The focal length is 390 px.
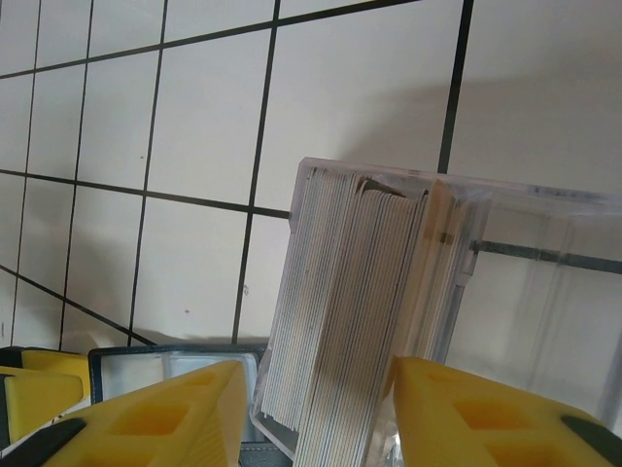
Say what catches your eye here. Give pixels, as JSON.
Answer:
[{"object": "credit cards", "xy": [340, 311]}]

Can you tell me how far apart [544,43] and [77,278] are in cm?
34.5

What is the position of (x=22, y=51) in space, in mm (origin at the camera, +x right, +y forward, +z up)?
(-287, 380, 186)

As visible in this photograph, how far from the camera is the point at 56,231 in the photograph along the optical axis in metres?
0.34

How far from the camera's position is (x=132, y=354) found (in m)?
0.25

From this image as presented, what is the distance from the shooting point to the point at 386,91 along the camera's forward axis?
168mm

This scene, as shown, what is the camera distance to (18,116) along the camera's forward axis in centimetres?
38.4

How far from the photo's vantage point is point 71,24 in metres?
0.33

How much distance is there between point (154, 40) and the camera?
0.26 m

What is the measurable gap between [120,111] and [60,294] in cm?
16.8

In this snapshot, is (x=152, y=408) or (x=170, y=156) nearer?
(x=152, y=408)

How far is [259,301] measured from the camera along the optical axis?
20.6 cm

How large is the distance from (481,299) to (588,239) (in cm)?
4.0

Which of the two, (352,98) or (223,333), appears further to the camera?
(223,333)

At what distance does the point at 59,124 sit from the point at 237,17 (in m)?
0.22

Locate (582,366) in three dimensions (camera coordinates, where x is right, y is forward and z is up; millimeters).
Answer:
(92, 128, -43)

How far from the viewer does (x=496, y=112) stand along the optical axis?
0.471ft

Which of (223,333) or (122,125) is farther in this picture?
(122,125)
